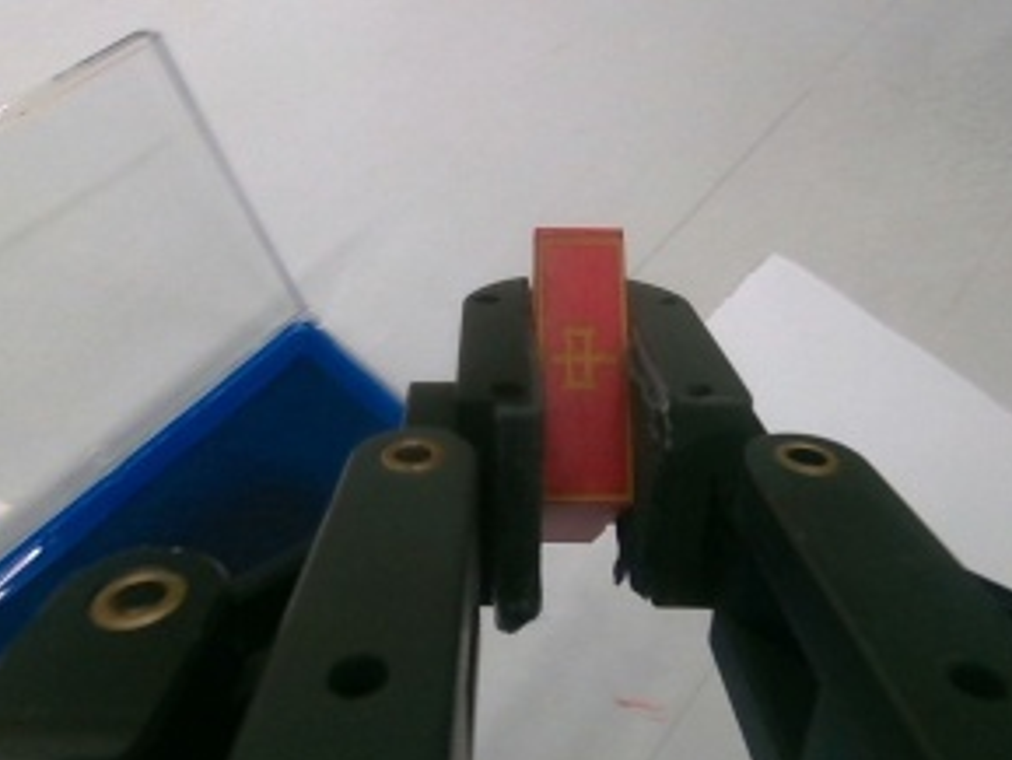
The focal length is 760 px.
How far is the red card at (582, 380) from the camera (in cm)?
10.5
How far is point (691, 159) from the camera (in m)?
0.28
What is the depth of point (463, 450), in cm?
8.0
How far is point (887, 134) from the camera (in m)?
0.30
